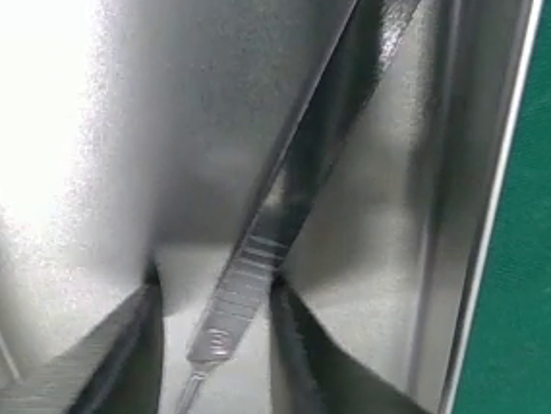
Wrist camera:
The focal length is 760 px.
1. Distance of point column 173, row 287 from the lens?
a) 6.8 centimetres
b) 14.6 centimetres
b
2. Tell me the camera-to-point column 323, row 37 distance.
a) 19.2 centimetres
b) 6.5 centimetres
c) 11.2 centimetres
c
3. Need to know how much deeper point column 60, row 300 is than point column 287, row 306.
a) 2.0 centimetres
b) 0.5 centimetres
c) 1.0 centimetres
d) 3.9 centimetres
a
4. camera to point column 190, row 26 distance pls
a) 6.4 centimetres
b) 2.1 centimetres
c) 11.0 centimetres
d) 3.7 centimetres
c
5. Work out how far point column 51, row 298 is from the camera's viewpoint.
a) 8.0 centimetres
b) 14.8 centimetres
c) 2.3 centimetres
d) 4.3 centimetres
b
